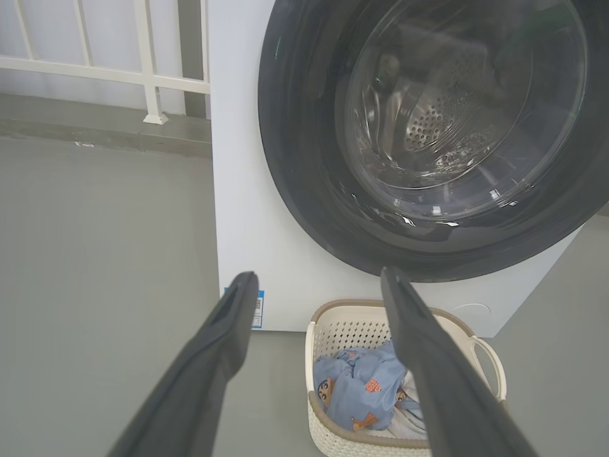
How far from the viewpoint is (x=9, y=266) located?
2.185ft

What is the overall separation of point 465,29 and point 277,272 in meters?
0.410

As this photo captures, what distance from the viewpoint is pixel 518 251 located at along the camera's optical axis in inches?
17.07

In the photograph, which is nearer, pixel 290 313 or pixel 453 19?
pixel 453 19

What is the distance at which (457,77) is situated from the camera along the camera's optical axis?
14.70 inches

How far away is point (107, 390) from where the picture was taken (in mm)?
502

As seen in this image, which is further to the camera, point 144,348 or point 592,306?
point 592,306

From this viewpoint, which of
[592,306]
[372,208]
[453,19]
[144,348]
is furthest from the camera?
[592,306]

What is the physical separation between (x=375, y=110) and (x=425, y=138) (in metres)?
0.089

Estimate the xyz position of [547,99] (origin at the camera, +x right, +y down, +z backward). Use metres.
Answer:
(0.308, -0.164, -0.364)

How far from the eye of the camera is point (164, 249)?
0.764 metres

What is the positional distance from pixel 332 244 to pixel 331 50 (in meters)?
0.237

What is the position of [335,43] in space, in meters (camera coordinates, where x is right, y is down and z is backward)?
(0.031, -0.188, -0.309)

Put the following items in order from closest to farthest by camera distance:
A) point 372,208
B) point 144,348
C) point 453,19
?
point 453,19, point 372,208, point 144,348

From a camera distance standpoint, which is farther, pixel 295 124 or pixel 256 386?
pixel 256 386

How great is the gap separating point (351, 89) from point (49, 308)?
2.160 ft

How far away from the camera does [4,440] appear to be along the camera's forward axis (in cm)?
43.0

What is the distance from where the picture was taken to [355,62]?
1.101 ft

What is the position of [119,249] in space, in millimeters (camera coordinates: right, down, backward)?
(-423, 49, -746)

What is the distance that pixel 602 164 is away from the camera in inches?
14.12

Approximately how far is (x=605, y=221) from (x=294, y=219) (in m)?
1.497

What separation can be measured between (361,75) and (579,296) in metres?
0.917

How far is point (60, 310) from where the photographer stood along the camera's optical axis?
601 mm
